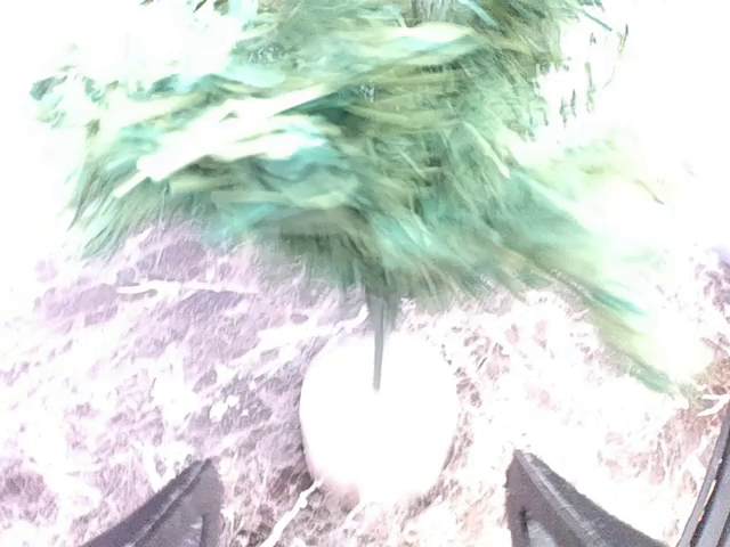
Question: In this picture, how far from the camera is the surface at (293, 385) (m)?
Answer: ~0.297 meters

Question: Hey, which is nearer the camera, the surface at (499, 337) or the surface at (310, 503)?
Answer: The surface at (310, 503)

Question: Quick one: depth of the surface at (45, 425) (m)?
Answer: ~0.254 meters

Question: What's the camera depth reading for the surface at (301, 340) (m)?
Answer: ~0.331 meters

Question: When you look at this picture and think about how far things are from the camera, which would you say is nearer, the surface at (221, 259) or the surface at (514, 488)?
Answer: The surface at (514, 488)

